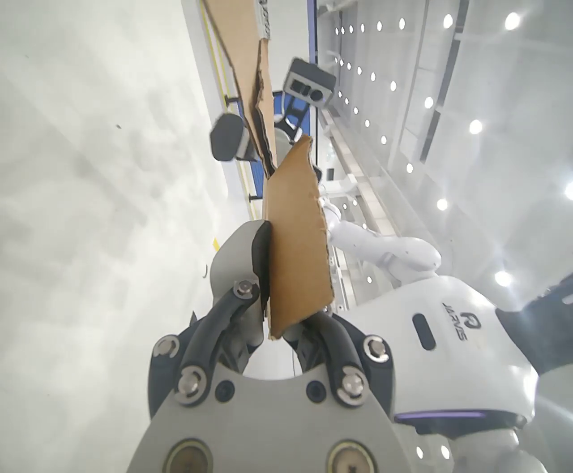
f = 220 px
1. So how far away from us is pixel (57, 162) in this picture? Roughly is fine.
It's roughly 7 inches from the lens.
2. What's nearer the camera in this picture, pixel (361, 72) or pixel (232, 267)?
The nearer one is pixel (232, 267).
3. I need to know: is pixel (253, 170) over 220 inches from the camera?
no
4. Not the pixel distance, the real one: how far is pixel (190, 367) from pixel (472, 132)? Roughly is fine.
That's roughly 197 inches.
